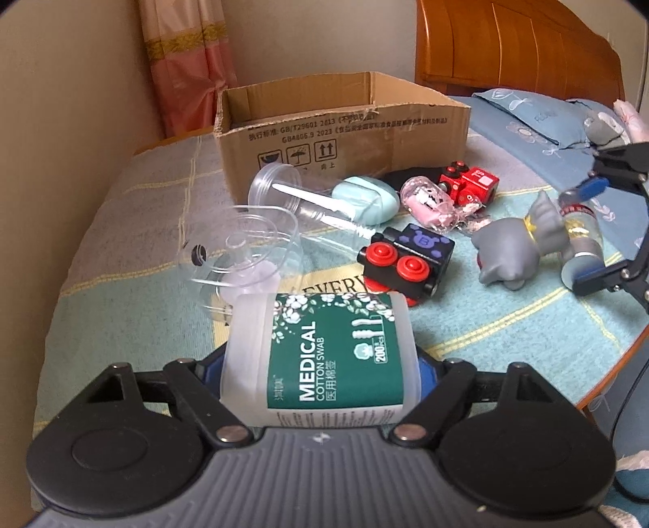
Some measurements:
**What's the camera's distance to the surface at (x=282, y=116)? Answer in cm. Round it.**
43 cm

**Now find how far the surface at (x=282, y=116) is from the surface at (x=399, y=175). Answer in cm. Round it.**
25 cm

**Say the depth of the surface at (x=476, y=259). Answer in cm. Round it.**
21 cm

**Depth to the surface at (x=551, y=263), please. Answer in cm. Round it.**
20 cm

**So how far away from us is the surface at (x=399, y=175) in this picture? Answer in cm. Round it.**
28 cm

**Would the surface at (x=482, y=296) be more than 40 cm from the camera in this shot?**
No

